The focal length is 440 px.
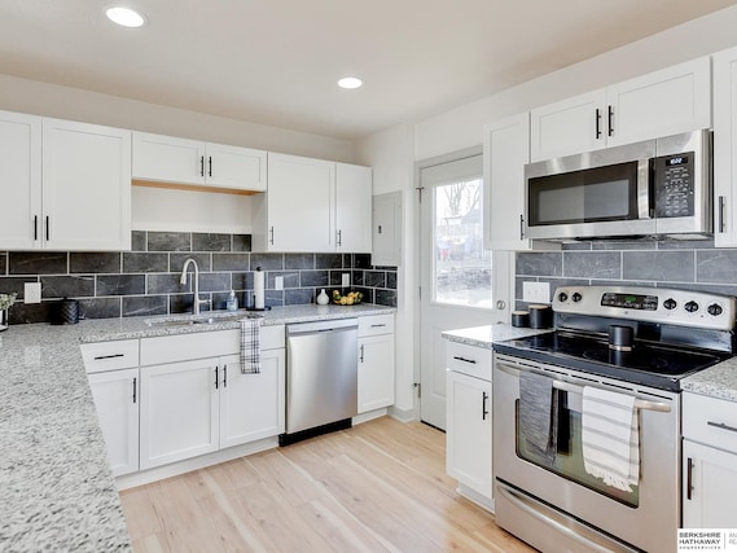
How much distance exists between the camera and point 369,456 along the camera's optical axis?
2.96 meters

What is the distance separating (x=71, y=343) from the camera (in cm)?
208

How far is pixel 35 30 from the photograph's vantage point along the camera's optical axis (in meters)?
2.05

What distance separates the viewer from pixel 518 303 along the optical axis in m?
2.84

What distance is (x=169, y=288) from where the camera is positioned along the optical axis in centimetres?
315

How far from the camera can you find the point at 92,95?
9.30 feet

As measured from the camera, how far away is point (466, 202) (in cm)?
321

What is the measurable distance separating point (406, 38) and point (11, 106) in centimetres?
237

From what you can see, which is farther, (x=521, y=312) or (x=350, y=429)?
(x=350, y=429)

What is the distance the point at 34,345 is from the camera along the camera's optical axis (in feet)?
6.67

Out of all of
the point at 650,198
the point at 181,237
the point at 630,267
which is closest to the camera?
the point at 650,198

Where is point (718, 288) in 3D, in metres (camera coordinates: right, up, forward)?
(1.54, -0.05, 2.00)

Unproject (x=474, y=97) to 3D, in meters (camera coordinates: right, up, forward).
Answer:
(0.71, 1.21, 3.00)

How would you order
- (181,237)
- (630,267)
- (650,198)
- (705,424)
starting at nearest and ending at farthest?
(705,424) → (650,198) → (630,267) → (181,237)

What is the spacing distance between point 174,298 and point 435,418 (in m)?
2.17

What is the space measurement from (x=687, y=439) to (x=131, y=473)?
8.89 ft

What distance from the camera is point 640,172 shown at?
1917mm

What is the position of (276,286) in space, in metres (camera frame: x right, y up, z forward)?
(-0.77, -0.09, 3.67)

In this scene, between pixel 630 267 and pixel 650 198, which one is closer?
pixel 650 198

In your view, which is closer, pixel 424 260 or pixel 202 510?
pixel 202 510

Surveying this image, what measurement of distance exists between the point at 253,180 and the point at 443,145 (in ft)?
4.69

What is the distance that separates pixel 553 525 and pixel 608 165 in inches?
63.5

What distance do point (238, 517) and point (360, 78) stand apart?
254 centimetres
